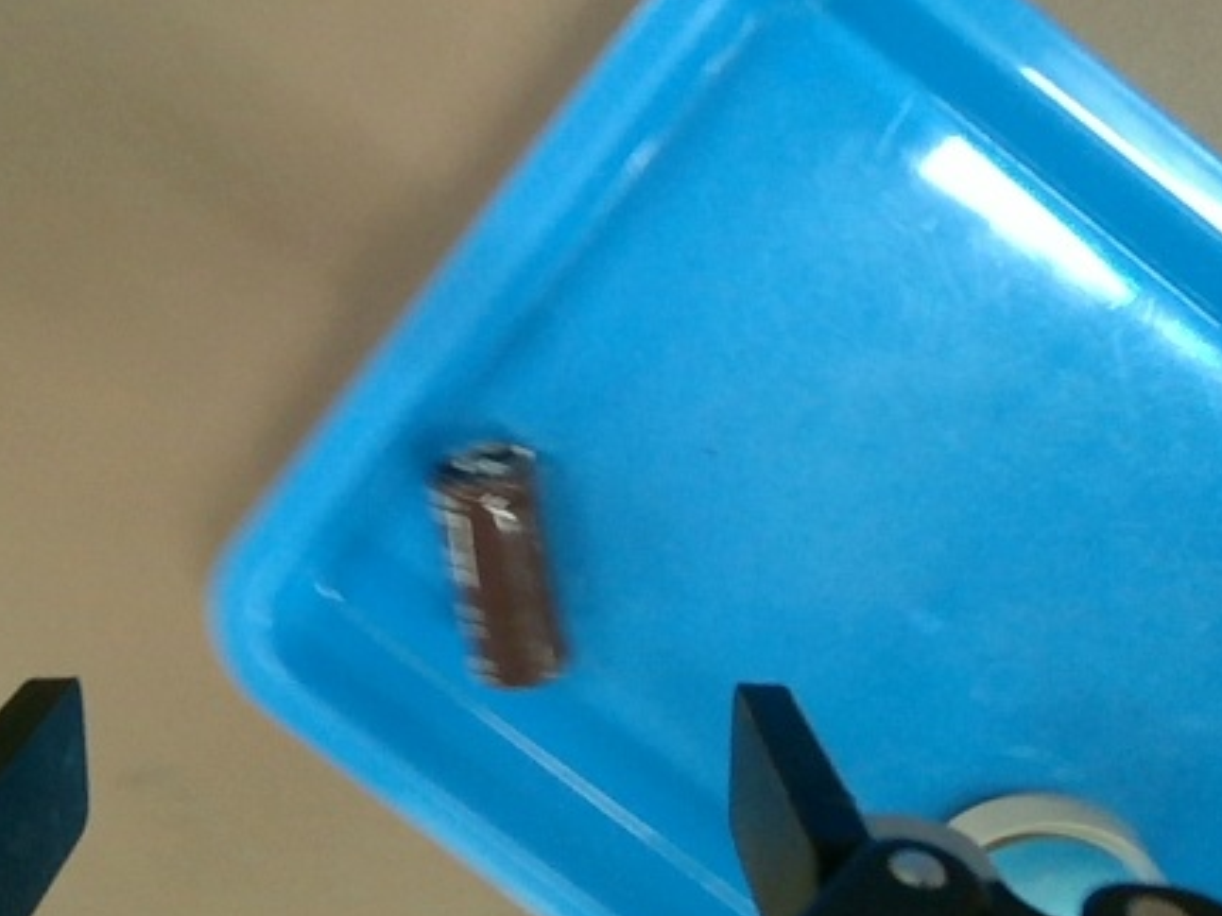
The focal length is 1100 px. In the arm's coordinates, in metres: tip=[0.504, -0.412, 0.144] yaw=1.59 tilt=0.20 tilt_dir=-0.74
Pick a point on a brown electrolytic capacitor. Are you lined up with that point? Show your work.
Brown electrolytic capacitor: pixel (497, 560)
Where the gripper would land: (507, 445)
Offset right in the image ≈ 0.000 m
Offset up in the image ≈ -0.025 m
Image right, in the arm's axes = (cos(yaw), sin(yaw)) = (cos(1.59), sin(1.59)) = (-0.019, 1.000)
Image up, in the arm's axes = (-sin(yaw), cos(yaw)) = (-1.000, -0.019)
Move = offset right × image right + offset up × image up = 0.000 × (-0.019, 1.000) + (-0.025) × (-1.000, -0.019) = (0.025, 0.000) m
Target = tip + move = (0.504, -0.412) + (0.025, 0.000) = (0.529, -0.412) m
Distance to move = √(0.025² + 0.000²) = 0.025 m
Lined up (within 0.02 m)? 0.025 ≥ 0.02, so no
